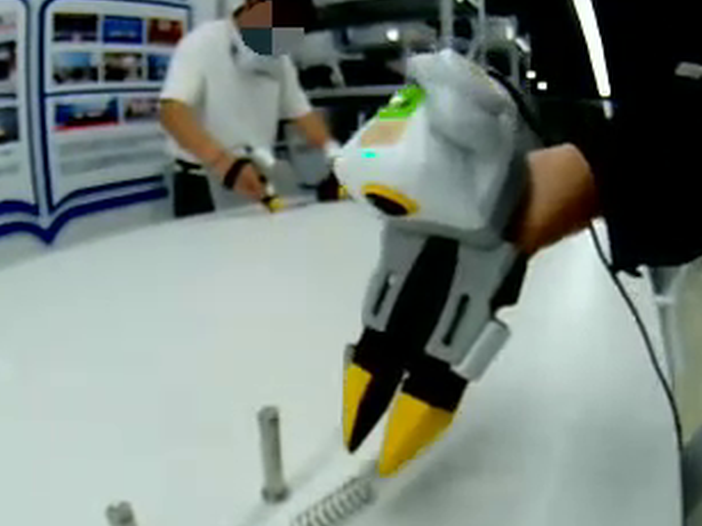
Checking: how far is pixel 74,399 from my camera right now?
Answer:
352 mm
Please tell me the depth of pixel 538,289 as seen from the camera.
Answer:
671 mm
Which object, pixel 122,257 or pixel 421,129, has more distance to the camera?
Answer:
pixel 122,257
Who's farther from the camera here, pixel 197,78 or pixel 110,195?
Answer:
pixel 110,195
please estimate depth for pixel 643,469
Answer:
270 mm
